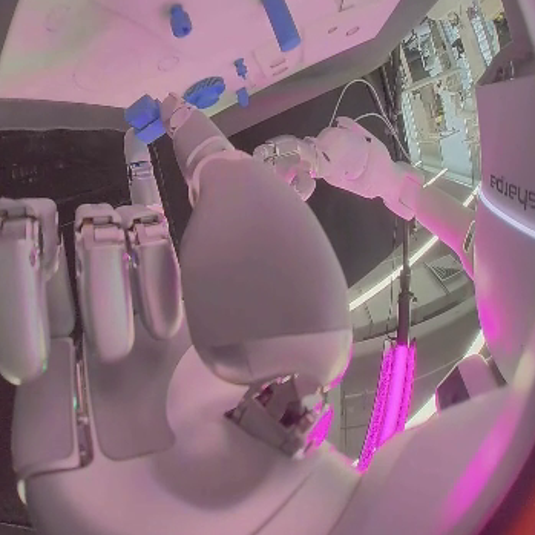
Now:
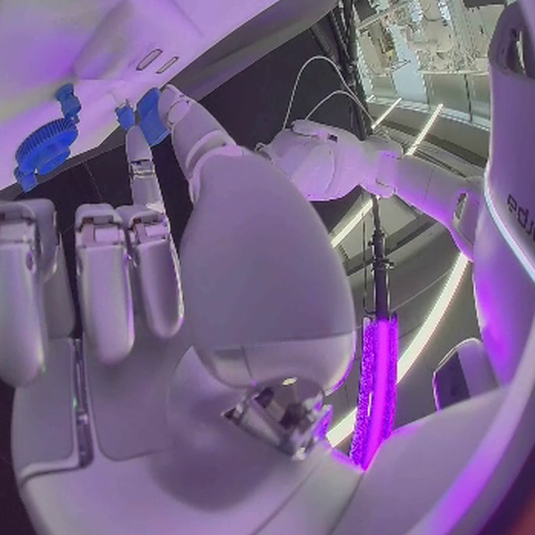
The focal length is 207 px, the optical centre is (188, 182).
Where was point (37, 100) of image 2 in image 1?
[229, 56]
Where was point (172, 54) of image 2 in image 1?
[285, 65]
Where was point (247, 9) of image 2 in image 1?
[327, 51]
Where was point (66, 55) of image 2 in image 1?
[256, 41]
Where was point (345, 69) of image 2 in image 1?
[390, 117]
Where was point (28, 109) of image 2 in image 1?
[223, 58]
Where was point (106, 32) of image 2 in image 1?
[276, 39]
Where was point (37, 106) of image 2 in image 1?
[226, 60]
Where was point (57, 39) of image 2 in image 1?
[262, 32]
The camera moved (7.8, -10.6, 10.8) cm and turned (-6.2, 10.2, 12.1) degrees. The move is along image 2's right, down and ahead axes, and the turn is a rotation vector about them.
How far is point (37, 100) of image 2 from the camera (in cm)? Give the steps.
Same point in image 1: (229, 56)
Lens distortion: too large to triangulate
Depth by eye ~ 10.8 cm
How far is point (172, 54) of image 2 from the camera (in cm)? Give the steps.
Same point in image 1: (285, 65)
Lens distortion: too large to triangulate
Depth by eye ~ 17.3 cm
